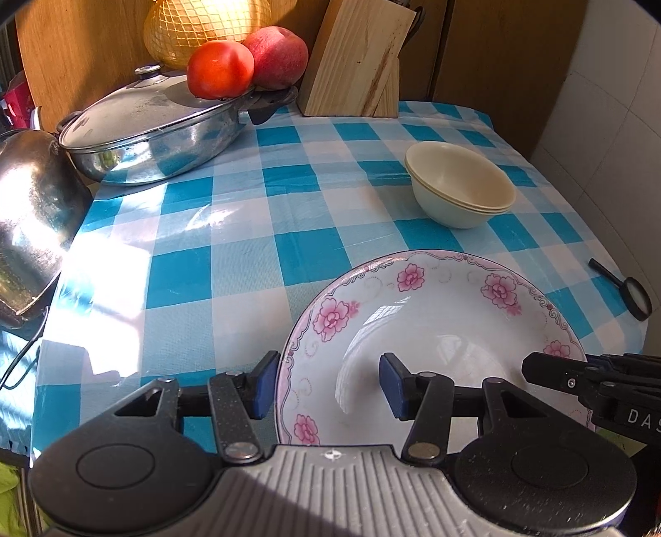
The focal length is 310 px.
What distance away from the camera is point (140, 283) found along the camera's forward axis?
0.226 metres

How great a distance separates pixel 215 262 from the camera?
0.245m

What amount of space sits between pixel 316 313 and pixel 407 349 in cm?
6.2

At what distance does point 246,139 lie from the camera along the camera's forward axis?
0.385 meters

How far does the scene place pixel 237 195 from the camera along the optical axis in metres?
0.305

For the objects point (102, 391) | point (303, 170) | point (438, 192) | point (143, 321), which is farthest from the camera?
point (303, 170)

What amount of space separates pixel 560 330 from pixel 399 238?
0.542 ft

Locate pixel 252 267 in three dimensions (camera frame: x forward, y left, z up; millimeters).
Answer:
(244, 62, 1)

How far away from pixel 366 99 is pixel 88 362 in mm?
493

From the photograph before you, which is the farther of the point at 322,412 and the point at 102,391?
the point at 102,391

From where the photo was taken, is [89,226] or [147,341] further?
[89,226]

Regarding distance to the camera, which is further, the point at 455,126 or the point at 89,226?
the point at 455,126

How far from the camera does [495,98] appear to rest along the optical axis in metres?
0.543

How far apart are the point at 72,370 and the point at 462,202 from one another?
34.5 centimetres

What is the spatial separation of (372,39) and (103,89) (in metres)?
0.455

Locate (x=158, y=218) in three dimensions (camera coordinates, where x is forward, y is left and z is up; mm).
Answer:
(277, 173, 53)

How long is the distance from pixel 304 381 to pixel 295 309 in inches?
3.43

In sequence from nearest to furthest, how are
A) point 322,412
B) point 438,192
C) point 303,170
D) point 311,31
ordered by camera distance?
point 322,412
point 438,192
point 303,170
point 311,31

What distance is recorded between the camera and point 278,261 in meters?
0.251

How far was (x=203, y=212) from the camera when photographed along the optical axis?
0.285 meters

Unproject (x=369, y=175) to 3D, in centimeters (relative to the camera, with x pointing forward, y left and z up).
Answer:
(34.6, -4.5, 10.8)

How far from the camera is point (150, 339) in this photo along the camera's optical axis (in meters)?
0.194

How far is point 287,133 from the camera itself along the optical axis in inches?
15.80
